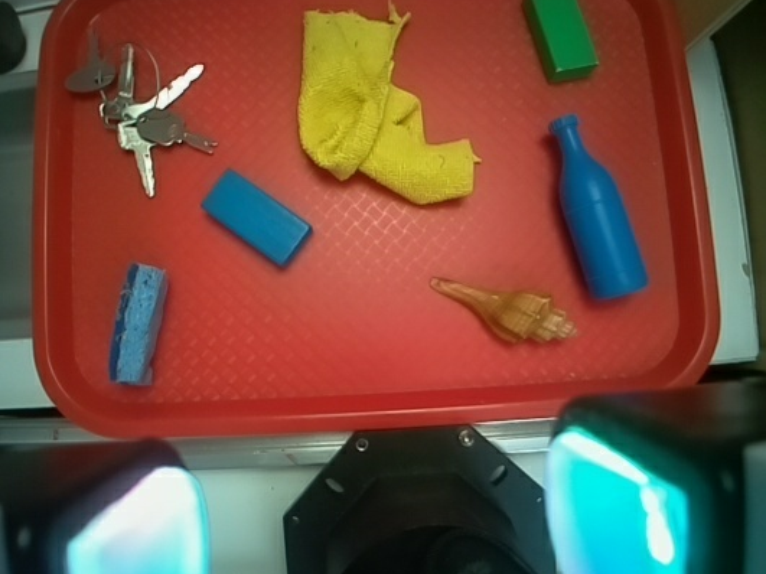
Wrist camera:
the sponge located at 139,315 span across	0.02 m
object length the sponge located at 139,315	0.07 m
